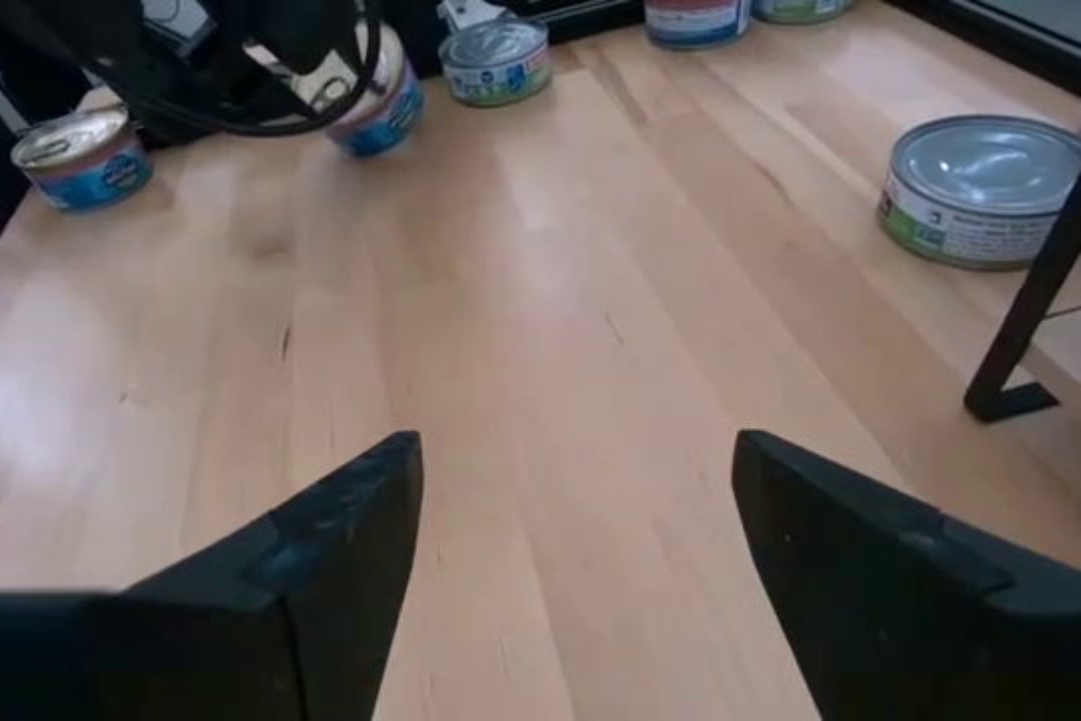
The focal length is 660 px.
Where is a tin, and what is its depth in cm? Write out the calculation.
Position in the image: (81, 157)
Edge pixels: (34, 185), (135, 136)
Span in the image = √((135 - 34)² + (185 - 136)²) = 112 px
Real span ≈ 8.0 cm
Distance = focal length × real span / span in the image = 660 × 8.0 / 112 = 47.1 cm
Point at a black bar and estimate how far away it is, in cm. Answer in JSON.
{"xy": [983, 403], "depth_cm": 24.9}
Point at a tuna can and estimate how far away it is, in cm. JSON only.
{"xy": [983, 169], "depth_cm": 30.1}
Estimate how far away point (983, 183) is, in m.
0.296
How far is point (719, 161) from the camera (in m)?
0.402
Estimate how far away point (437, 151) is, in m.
0.472
